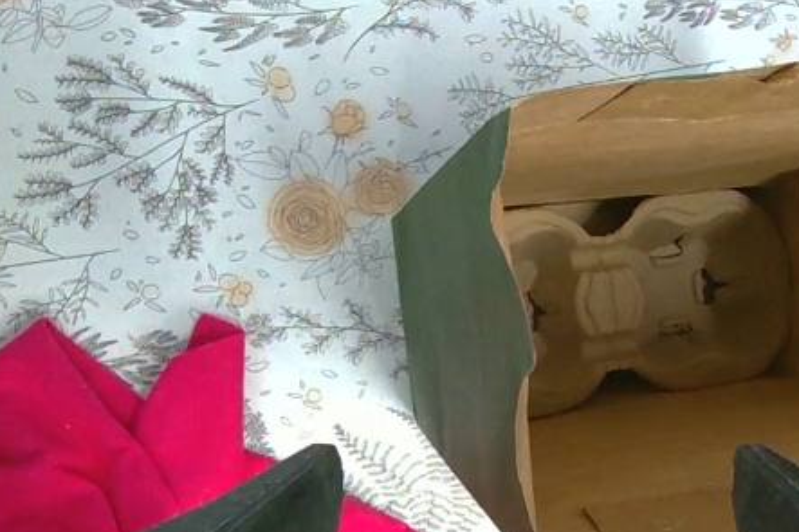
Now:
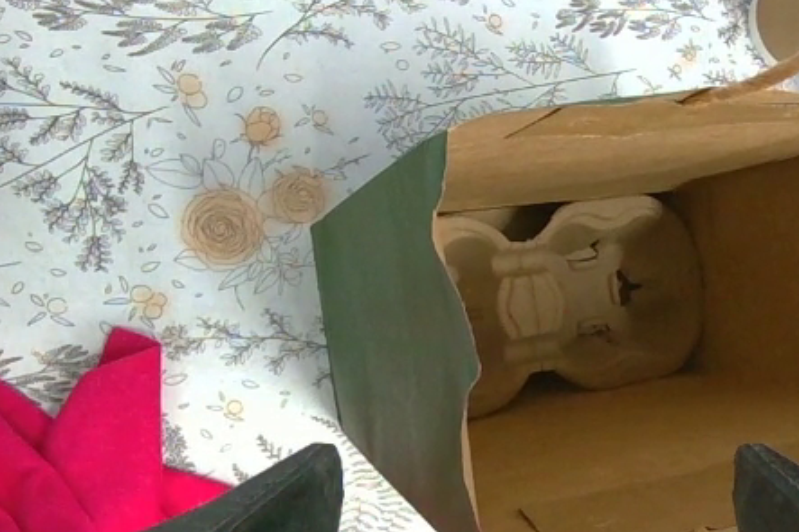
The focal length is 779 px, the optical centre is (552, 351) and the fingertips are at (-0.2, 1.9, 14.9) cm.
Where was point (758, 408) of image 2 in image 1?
out of view
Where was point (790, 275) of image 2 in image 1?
out of view
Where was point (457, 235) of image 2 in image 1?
[536, 228]
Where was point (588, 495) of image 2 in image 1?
[658, 497]
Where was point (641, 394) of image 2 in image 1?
[722, 396]
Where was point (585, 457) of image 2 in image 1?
[658, 458]
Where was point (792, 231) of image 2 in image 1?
out of view
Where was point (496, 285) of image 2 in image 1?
[575, 281]
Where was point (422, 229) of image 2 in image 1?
[484, 215]
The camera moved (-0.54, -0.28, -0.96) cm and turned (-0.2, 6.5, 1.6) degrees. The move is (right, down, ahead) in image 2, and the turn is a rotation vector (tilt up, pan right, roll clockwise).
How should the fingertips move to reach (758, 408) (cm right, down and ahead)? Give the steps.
Match in image 1: out of view, so can't triangulate
Estimated depth ≈ 34.0 cm
Right of the camera = (x − centre x) × depth ÷ focal length = (758 − 552) × 34.0 ÷ 779 = 9.0 cm
Down from the camera = (y − centre y) × depth ÷ focal length = (408 − 351) × 34.0 ÷ 779 = 2.5 cm
Offset = (right, down, depth) − fingertips = (9.0, 2.5, 34.0) − (-0.2, 1.9, 14.9) = (9.2, 0.6, 19.1) cm
Is that point where the fingertips would close? no
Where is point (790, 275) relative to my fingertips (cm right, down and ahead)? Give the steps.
Match in image 1: out of view, so can't triangulate
Estimated depth ≈ 37.2 cm
Right of the camera = (x − centre x) × depth ÷ focal length = (790 − 552) × 37.2 ÷ 779 = 11.4 cm
Down from the camera = (y − centre y) × depth ÷ focal length = (275 − 351) × 37.2 ÷ 779 = -3.6 cm
Offset = (right, down, depth) − fingertips = (11.4, -3.6, 37.2) − (-0.2, 1.9, 14.9) = (11.6, -5.5, 22.3) cm
Is that point where the fingertips would close? no
